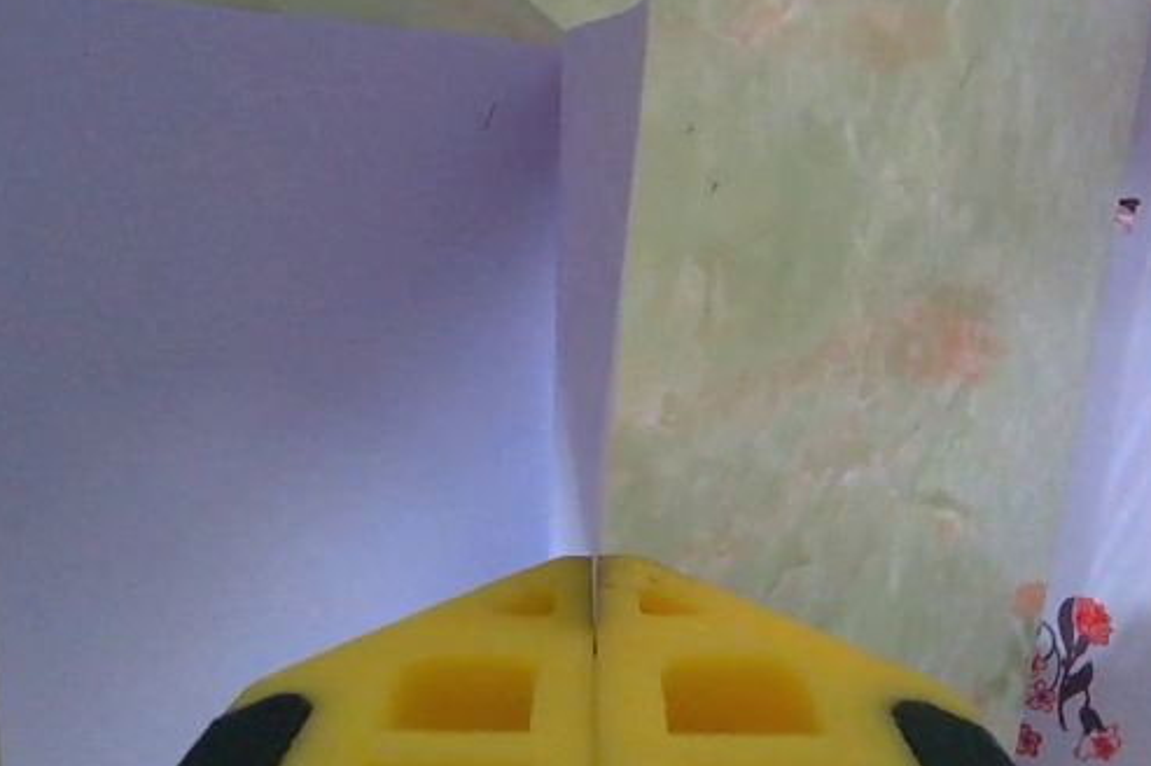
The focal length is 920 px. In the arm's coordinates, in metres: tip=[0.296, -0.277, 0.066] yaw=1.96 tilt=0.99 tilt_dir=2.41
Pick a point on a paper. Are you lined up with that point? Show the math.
Paper: pixel (260, 332)
Where the gripper would land if it went straight down: (293, 443)
Gap right in the picture ≈ -0.005 m
Gap up in the picture ≈ 0.016 m
Picture right, in the arm's axes = (cos(yaw), sin(yaw)) = (cos(1.96), sin(1.96)) = (-0.379, 0.925)
Picture up, in the arm's axes = (-sin(yaw), cos(yaw)) = (-0.925, -0.379)
Move = gap right * picture right + gap up * picture up = -0.005 * (-0.379, 0.925) + 0.016 * (-0.925, -0.379) = (-0.013, -0.011) m
Goal = tip + move = (0.296, -0.277) + (-0.013, -0.011) = (0.283, -0.288) m
Distance to move = sqrt((-0.013)^2 + (-0.011)^2) = 0.017 m
Lined up (within 0.02 m)? 0.017 < 0.02, so yes
